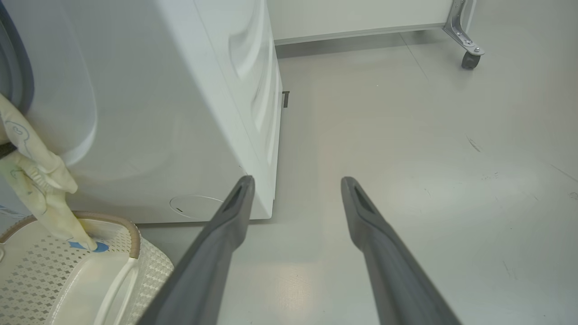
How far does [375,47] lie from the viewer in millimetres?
806

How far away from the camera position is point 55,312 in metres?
0.357

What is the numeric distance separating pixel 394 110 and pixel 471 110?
17.6 cm

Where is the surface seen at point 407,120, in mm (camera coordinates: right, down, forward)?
(289, -102, 538)

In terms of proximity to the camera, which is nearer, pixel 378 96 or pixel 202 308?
pixel 202 308

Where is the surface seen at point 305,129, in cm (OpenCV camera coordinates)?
(4.2, -8.4, 57.1)

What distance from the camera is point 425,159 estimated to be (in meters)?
0.456

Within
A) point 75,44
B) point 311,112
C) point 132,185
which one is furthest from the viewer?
point 311,112

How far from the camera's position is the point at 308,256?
36.7 centimetres

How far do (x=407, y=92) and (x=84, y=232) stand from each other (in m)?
0.759

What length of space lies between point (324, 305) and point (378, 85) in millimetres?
579

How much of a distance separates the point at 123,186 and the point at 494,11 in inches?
55.52

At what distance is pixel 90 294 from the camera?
14.51 inches

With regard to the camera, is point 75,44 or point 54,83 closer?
point 75,44

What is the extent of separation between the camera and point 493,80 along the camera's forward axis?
0.588 metres

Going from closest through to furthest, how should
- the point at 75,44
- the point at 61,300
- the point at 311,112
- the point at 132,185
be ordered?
the point at 75,44 < the point at 132,185 < the point at 61,300 < the point at 311,112

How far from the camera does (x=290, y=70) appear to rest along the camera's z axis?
2.550 feet

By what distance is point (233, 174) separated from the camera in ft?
0.948

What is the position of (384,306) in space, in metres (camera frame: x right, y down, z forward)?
(0.027, 0.041, 0.062)

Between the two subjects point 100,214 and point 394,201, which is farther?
point 394,201

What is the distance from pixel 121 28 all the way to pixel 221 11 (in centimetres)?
13.7

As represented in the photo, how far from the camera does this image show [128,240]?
338 mm

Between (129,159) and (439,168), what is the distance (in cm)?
52.4
